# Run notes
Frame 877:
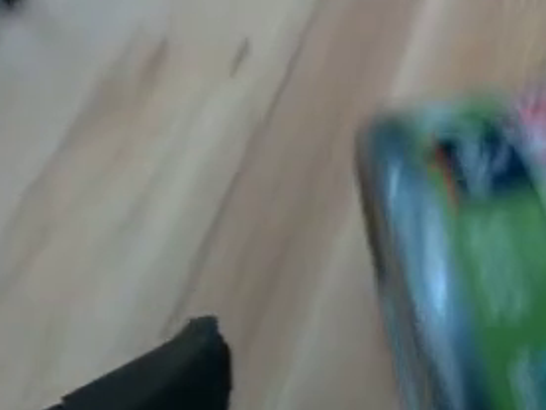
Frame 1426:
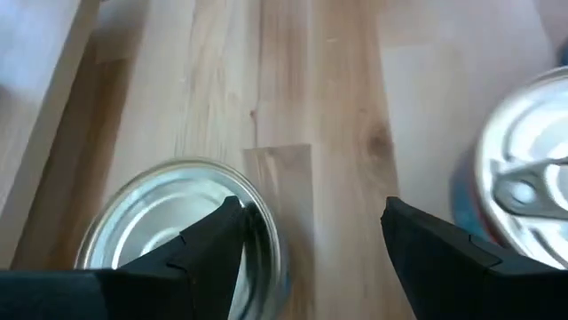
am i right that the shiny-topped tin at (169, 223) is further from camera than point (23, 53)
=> No.
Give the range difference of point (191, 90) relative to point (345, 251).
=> My estimate is 5.4 cm.
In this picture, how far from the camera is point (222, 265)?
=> I'd estimate 7.8 cm.
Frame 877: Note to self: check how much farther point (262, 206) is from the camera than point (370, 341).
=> I'd say 2.6 cm.
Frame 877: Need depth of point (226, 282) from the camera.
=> That's 16.7 cm.
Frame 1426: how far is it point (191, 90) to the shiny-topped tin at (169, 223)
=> 10.6 cm or so.
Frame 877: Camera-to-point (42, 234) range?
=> I'd estimate 18.3 cm.
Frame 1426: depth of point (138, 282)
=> That's 4.3 cm.
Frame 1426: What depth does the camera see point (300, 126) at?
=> That's 16.8 cm.
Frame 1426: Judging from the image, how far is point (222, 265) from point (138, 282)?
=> My estimate is 3.7 cm.
